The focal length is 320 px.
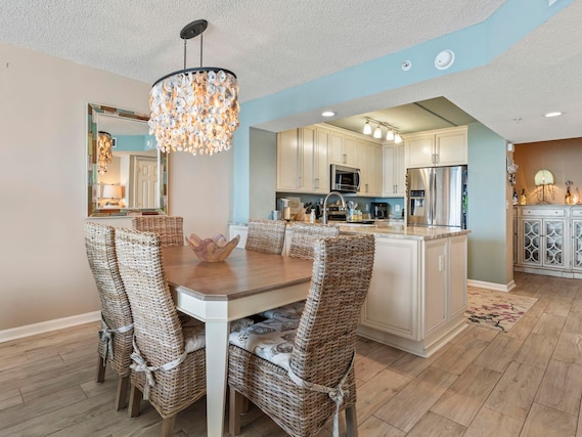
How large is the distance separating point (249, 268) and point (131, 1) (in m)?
1.84

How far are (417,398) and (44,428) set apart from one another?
1992 mm

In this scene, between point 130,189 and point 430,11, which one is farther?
point 130,189

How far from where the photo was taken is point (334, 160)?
17.1 feet

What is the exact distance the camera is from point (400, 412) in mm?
1751

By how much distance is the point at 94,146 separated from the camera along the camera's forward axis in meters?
3.01

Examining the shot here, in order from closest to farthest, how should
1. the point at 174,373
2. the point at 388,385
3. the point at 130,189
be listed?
1. the point at 174,373
2. the point at 388,385
3. the point at 130,189

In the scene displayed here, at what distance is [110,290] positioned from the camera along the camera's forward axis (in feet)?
5.54

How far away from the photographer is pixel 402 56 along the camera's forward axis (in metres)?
2.57

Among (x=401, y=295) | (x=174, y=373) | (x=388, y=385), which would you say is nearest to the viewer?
(x=174, y=373)

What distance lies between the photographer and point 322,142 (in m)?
4.99

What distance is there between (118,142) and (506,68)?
3.33 metres

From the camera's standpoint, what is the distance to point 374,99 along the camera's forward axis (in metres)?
2.89

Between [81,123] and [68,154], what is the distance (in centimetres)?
31

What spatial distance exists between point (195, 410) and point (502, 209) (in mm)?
4377

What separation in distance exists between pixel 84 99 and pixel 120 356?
2433mm

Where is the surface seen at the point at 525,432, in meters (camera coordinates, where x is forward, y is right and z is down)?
(1.61, 1.16, 1.06)

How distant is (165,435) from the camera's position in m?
1.43

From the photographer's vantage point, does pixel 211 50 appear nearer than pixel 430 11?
No

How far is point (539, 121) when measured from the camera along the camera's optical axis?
3451mm

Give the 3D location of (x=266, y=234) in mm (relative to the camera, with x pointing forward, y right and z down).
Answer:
(2656, -204, 135)

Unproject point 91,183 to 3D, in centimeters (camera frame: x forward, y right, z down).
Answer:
(299, -188, -33)

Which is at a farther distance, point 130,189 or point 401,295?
point 130,189
